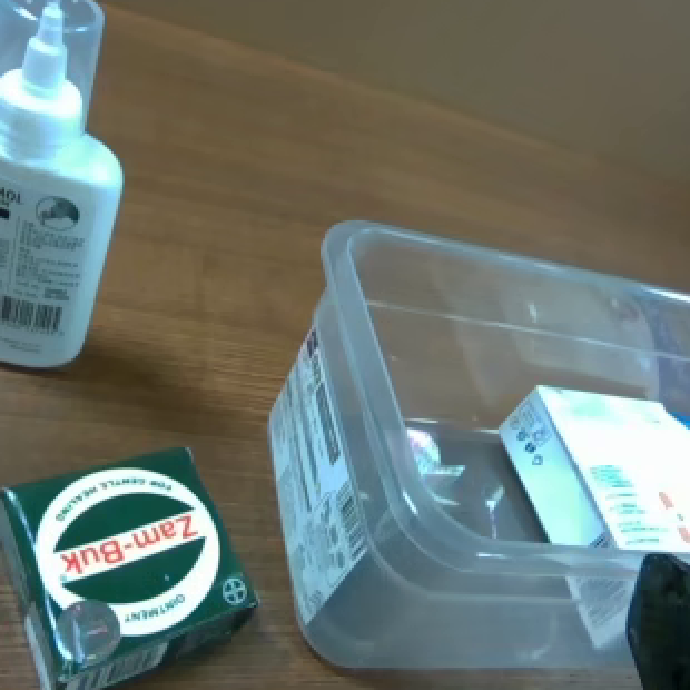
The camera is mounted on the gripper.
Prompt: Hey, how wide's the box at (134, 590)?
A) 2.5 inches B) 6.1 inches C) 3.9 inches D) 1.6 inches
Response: A)

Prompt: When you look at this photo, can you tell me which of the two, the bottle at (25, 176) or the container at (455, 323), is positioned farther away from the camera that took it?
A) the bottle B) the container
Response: B)

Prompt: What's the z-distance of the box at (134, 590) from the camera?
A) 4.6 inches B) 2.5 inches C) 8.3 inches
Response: C)

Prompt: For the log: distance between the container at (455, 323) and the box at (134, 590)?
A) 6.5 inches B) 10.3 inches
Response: A)

